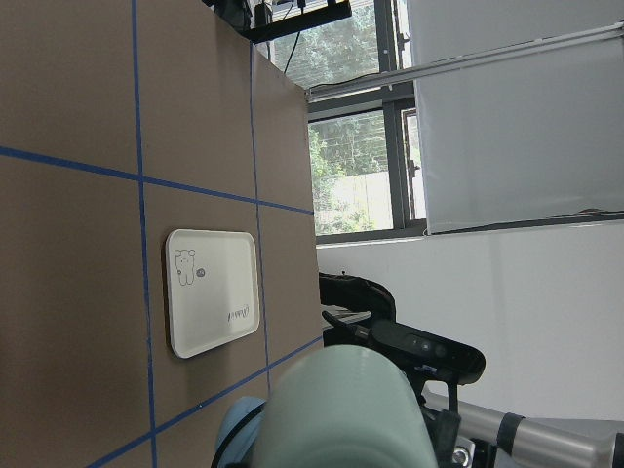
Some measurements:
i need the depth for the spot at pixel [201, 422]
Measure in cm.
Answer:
~81.5 centimeters
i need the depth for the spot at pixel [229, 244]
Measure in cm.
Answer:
~95.2 centimeters
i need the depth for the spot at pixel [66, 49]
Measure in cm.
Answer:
~60.3 centimeters
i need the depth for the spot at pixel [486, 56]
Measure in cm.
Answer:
~128.0 centimeters
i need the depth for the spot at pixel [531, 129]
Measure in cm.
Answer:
~241.6 centimeters
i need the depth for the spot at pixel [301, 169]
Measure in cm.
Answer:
~138.0 centimeters
